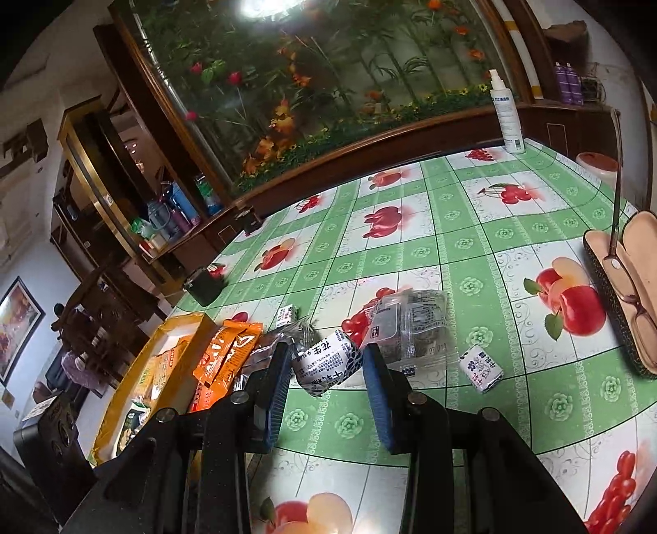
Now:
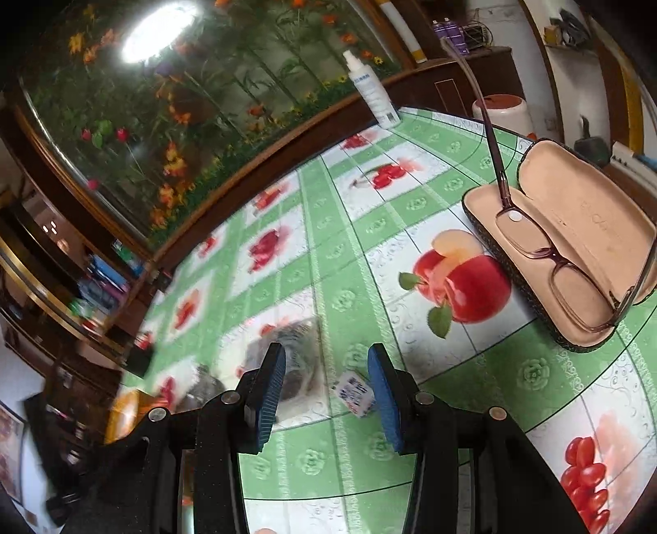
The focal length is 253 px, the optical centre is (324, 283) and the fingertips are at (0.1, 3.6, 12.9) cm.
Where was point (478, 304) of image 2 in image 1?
[582, 322]
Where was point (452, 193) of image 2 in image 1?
[569, 229]
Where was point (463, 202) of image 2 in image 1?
[584, 238]
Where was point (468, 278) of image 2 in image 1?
[577, 299]
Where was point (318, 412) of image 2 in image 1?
[434, 380]
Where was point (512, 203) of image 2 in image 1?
[615, 253]
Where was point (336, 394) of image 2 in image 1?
[463, 364]
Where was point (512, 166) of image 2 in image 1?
[617, 224]
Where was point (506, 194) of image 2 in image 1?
[614, 244]
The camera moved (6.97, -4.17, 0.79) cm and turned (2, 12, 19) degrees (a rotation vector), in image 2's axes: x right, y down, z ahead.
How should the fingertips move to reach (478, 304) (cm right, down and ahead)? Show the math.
Match in image 1: (582, 322)
Lens distortion: too large to triangulate
Estimated depth ≈ 14.7 cm
Right of the camera ≈ 10.3 cm
Down from the camera ≈ 1.4 cm
Offset = (right, down, depth) - fingertips = (10.3, 1.4, 14.7) - (0.1, 3.6, 12.9) = (10.2, -2.2, 1.8) cm
Is that point where the fingertips would close? no
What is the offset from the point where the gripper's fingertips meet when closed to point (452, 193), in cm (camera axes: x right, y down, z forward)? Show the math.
Match in image 1: (569, 229)
Lens distortion: too large to triangulate
Estimated depth ≈ 22.0 cm
Right of the camera ≈ 12.9 cm
Down from the camera ≈ -9.1 cm
Offset = (right, down, depth) - fingertips = (12.9, -9.1, 22.0) - (0.1, 3.6, 12.9) = (12.8, -12.7, 9.1) cm
Is that point where the fingertips would close? no
